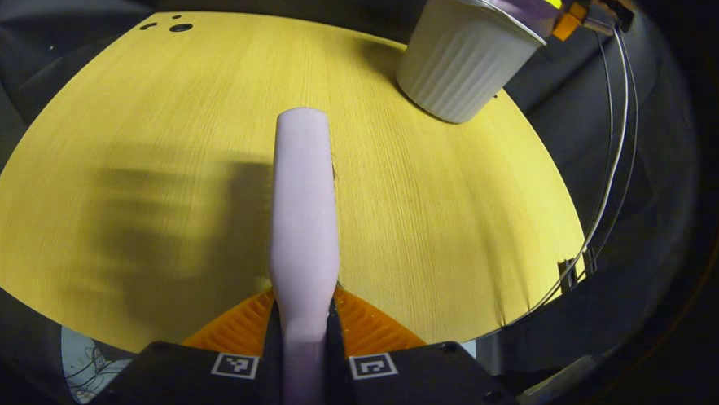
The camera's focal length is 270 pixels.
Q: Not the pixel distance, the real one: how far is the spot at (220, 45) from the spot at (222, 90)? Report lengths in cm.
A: approximately 15.2 centimetres
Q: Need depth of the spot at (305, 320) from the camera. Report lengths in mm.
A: approximately 106 millimetres
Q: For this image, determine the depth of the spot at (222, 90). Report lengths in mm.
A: approximately 282 millimetres
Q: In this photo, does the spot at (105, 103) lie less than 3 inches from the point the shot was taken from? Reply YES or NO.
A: NO
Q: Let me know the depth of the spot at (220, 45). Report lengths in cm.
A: approximately 32.2 centimetres
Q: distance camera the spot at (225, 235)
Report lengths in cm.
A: approximately 21.1 centimetres
